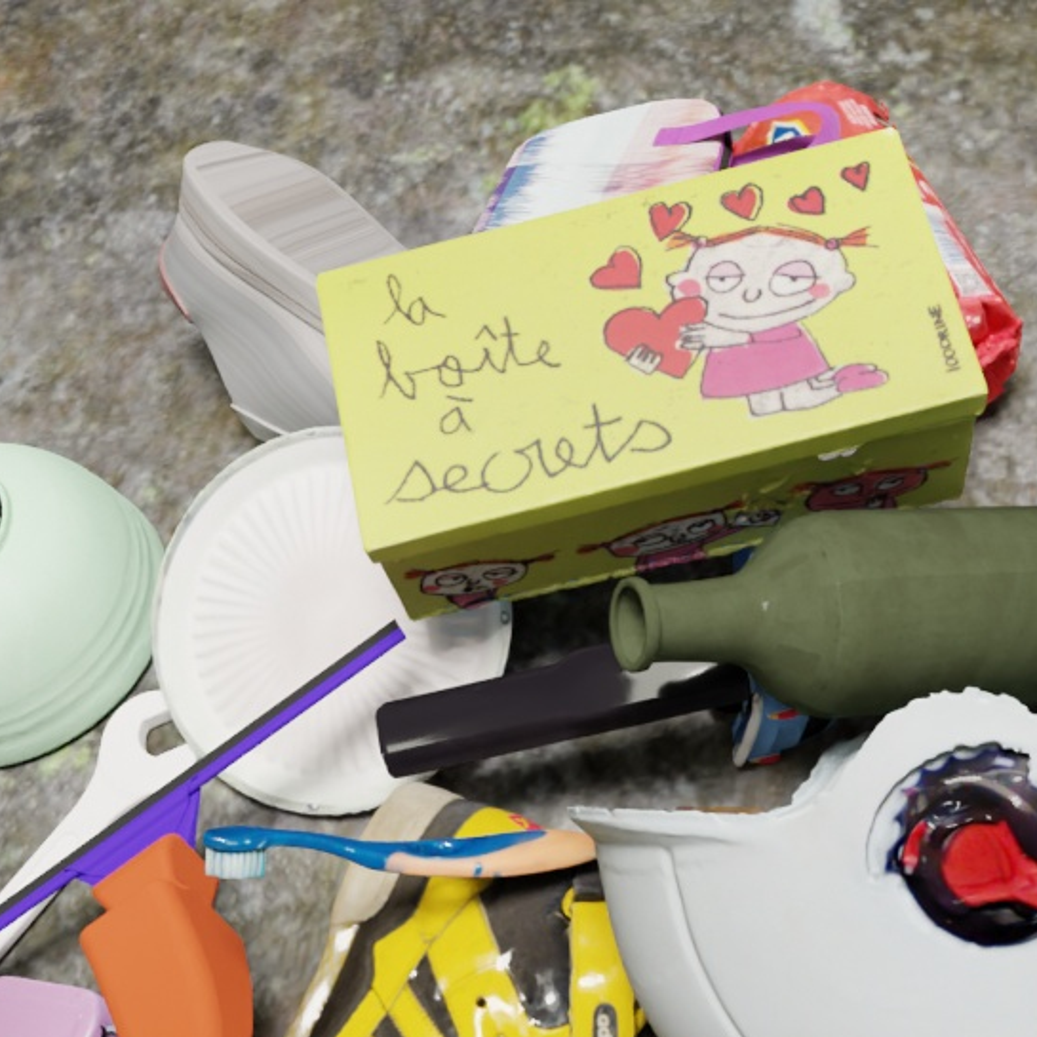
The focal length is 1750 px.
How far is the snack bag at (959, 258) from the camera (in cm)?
74.7
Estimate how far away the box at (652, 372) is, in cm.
64.1
